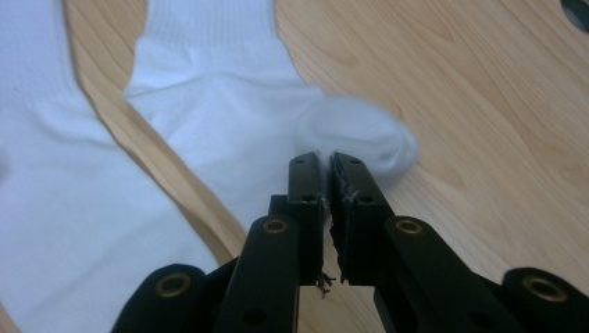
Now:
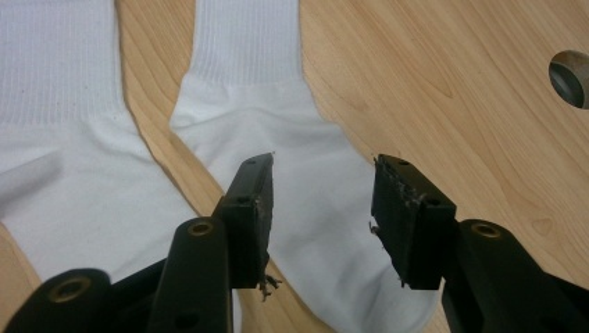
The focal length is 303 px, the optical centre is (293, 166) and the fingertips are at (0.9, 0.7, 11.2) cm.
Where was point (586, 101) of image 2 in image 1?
out of view
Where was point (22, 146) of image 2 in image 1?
out of view
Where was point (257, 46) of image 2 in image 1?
[222, 3]
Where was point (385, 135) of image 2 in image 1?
[381, 89]
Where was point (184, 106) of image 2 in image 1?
[141, 76]
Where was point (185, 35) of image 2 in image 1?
[139, 1]
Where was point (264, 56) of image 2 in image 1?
[229, 13]
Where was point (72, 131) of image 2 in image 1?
[17, 120]
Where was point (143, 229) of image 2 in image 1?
[113, 224]
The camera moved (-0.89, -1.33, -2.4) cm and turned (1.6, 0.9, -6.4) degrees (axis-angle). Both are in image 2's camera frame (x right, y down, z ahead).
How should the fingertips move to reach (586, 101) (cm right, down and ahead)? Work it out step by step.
Same point in image 1: out of view, so can't triangulate
Depth by eye ~ 23.7 cm
Right of the camera ~ 23.1 cm
Down from the camera ~ -5.1 cm
Offset = (right, down, depth) - fingertips = (23.1, -5.1, 23.7) - (0.9, 0.7, 11.2) = (22.2, -5.8, 12.5) cm
Is that point where the fingertips would close? no
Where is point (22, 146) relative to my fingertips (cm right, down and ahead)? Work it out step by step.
Same point in image 1: out of view, so can't triangulate
Depth by eye ~ 16.5 cm
Right of the camera = (x - centre x) * depth / focal length = (22 - 293) * 16.5 / 303 = -14.8 cm
Down from the camera = (y - centre y) * depth / focal length = (146 - 166) * 16.5 / 303 = -1.1 cm
Offset = (right, down, depth) - fingertips = (-14.8, -1.1, 16.5) - (0.9, 0.7, 11.2) = (-15.7, -1.8, 5.3) cm
Is that point where the fingertips would close? no
